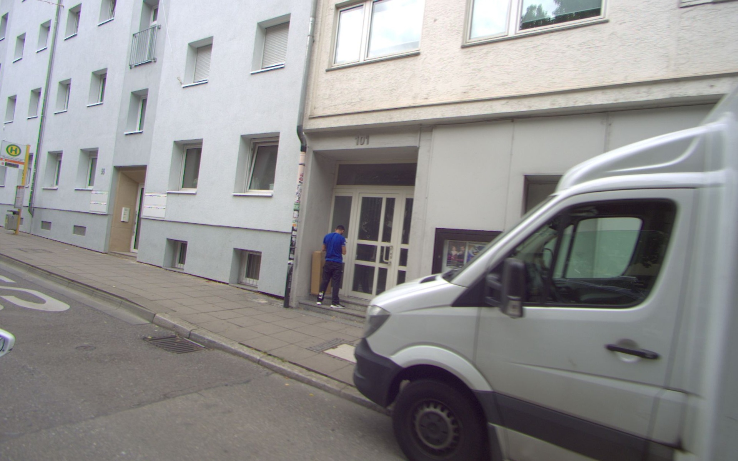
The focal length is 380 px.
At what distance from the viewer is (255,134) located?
29.7 ft

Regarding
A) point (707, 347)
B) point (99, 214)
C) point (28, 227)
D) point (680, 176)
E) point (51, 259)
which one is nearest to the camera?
point (707, 347)

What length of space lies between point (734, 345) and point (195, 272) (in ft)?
33.3

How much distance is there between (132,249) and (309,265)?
8.12 meters

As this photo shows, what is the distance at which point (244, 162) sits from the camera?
9458mm

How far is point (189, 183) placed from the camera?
432 inches

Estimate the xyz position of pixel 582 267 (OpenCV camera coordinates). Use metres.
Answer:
(1.32, 0.16, 2.36)

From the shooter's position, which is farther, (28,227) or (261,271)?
(28,227)

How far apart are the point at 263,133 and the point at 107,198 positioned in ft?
23.1

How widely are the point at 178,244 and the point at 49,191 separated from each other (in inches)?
327

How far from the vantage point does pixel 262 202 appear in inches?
344

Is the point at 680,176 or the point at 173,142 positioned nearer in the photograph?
the point at 680,176

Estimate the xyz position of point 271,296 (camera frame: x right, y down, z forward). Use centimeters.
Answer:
(-222, 119, 851)

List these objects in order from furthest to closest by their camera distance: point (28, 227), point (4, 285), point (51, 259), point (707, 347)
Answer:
point (28, 227), point (51, 259), point (4, 285), point (707, 347)

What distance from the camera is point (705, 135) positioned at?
220cm

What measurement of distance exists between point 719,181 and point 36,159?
2078 centimetres

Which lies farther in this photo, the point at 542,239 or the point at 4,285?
the point at 4,285

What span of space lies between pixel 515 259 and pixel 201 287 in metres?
7.63

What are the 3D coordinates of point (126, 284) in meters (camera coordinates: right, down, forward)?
(-4.96, 0.85, 7.70)

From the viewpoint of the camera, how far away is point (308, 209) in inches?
306

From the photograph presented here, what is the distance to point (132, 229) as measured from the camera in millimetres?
12562

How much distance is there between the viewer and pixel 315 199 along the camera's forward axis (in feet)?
25.9

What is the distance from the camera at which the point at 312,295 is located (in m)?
7.99
